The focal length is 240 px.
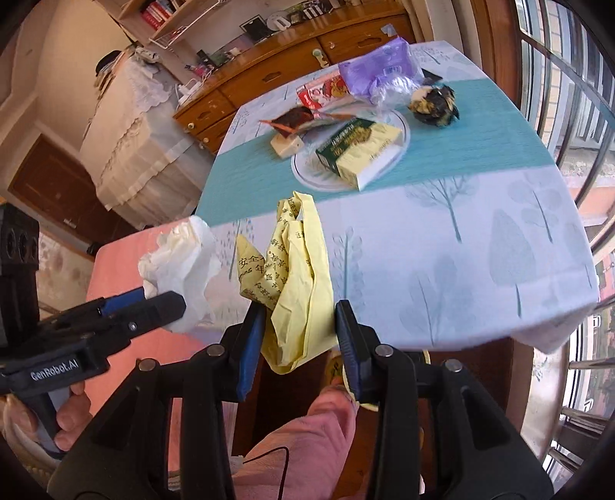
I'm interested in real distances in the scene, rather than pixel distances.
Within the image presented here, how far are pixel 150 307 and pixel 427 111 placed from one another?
0.387m

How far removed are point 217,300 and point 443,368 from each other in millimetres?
354

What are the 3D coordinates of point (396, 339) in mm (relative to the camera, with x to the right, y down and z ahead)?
(95, 98, 212)

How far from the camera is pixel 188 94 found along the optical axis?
1.089 metres

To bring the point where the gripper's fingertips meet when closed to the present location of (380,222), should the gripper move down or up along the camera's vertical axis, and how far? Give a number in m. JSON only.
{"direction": "up", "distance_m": 0.060}

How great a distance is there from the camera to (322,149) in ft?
1.115

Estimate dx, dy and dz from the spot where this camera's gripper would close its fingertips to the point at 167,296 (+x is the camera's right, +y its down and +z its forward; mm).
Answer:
(-90, -1, 6)

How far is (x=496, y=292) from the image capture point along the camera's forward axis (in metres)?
0.175

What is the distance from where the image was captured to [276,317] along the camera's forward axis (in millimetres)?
101

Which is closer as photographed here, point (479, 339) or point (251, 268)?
point (251, 268)

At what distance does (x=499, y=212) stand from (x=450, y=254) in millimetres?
85

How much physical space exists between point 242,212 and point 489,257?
391 millimetres

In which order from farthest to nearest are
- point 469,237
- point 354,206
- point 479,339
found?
point 354,206
point 469,237
point 479,339

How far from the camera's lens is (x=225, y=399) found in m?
0.065

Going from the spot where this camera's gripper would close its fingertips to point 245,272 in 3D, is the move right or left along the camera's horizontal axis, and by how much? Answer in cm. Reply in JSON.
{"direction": "left", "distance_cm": 3.1}

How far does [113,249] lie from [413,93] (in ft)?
6.033

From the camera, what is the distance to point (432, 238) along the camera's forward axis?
23.7 centimetres

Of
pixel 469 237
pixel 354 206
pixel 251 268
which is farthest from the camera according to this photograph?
pixel 354 206

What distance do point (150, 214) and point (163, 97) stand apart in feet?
3.891

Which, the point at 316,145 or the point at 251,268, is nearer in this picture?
the point at 251,268

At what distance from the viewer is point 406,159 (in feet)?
0.975

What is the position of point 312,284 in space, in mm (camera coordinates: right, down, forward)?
(5, 19, 108)

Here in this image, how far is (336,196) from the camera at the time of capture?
1.086 feet

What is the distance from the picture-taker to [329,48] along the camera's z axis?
0.670 metres

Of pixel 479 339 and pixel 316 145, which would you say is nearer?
pixel 479 339

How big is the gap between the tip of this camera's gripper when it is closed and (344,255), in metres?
0.165

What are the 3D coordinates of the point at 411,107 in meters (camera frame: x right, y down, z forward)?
(0.167, -0.205, 0.292)
